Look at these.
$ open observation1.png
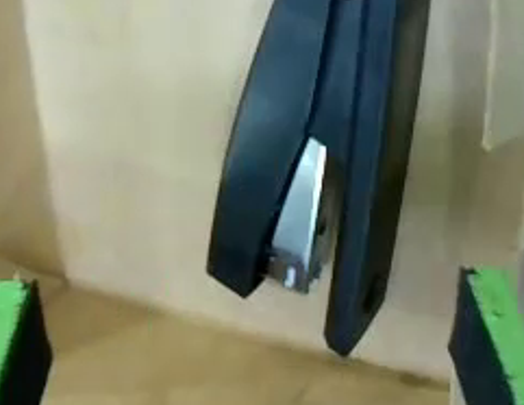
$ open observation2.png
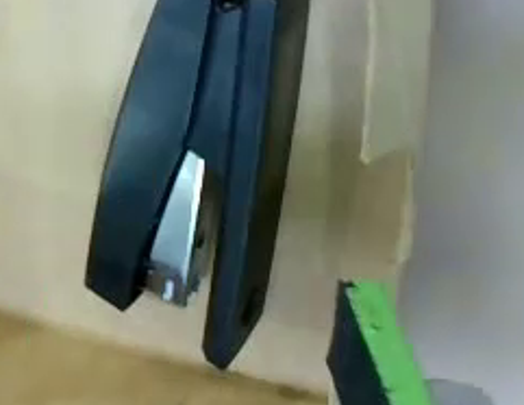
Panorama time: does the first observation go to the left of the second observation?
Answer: yes
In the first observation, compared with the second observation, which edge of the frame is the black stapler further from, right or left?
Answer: left
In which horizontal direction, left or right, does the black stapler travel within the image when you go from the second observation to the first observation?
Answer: right
